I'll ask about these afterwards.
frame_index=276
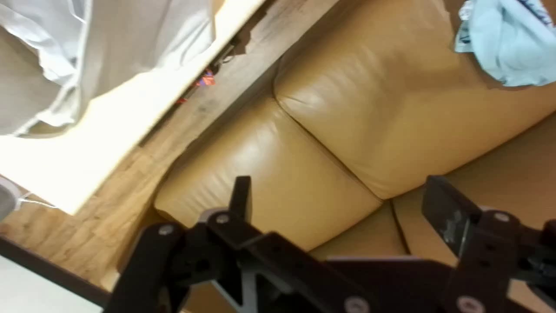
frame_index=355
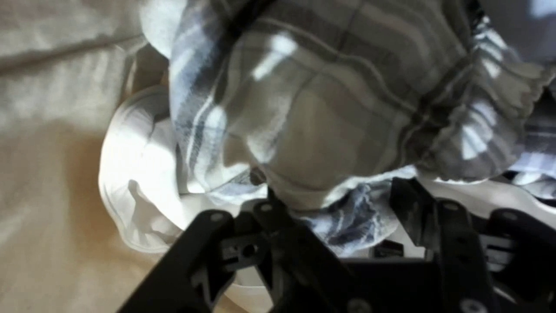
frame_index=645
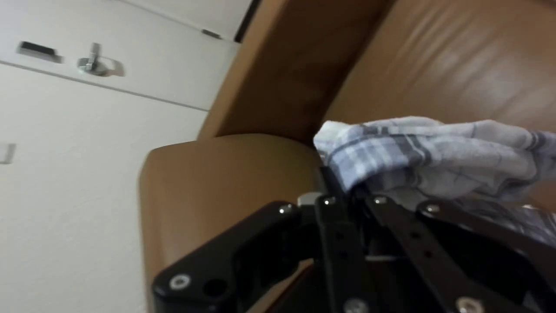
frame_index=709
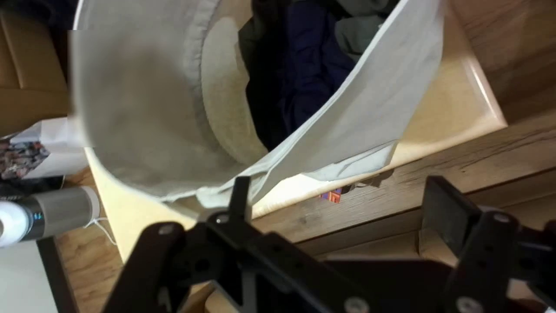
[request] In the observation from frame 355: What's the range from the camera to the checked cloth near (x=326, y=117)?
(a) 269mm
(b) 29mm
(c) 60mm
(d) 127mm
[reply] (d) 127mm
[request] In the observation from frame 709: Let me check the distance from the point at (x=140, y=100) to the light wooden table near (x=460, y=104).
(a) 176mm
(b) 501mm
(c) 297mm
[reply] (b) 501mm
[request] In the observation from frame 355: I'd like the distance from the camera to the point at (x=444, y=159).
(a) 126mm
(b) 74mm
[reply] (a) 126mm
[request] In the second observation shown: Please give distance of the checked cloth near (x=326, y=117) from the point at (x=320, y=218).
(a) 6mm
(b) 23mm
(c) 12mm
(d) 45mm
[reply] (d) 45mm
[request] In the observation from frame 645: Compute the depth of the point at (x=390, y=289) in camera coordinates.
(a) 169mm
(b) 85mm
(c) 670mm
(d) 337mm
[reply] (b) 85mm
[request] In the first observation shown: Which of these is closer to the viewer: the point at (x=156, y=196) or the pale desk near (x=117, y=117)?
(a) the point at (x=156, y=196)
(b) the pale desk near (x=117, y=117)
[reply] (b) the pale desk near (x=117, y=117)
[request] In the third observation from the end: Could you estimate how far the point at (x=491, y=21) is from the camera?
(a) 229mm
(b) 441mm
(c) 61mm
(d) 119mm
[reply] (d) 119mm
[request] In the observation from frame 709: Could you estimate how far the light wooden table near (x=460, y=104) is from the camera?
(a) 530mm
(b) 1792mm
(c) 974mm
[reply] (a) 530mm
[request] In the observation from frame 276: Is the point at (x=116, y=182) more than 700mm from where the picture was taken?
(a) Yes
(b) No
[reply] (a) Yes
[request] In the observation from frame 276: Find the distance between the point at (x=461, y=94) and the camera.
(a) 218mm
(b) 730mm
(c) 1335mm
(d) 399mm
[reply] (b) 730mm
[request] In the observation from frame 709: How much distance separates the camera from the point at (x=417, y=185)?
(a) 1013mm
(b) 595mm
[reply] (a) 1013mm
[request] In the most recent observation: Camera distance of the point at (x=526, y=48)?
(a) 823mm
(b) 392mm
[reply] (a) 823mm
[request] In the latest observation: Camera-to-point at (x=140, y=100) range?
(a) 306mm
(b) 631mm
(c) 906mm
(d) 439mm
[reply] (d) 439mm
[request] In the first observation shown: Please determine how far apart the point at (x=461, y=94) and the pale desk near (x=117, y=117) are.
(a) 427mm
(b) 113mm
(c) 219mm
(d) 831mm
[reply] (d) 831mm
